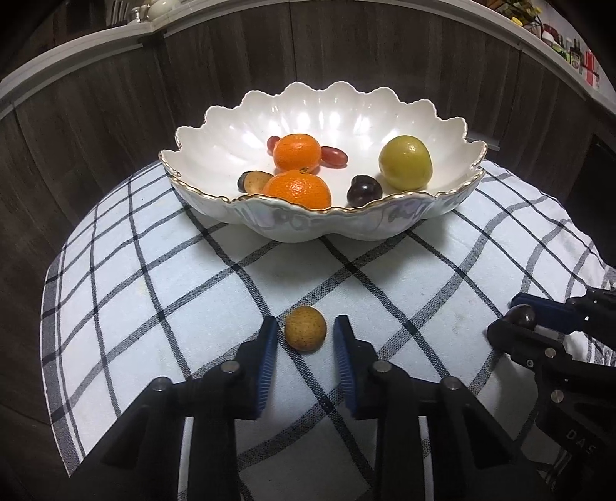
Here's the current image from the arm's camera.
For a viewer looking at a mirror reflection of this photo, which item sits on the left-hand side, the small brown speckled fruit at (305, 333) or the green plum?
the green plum

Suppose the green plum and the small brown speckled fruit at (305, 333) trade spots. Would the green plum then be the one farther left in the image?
yes

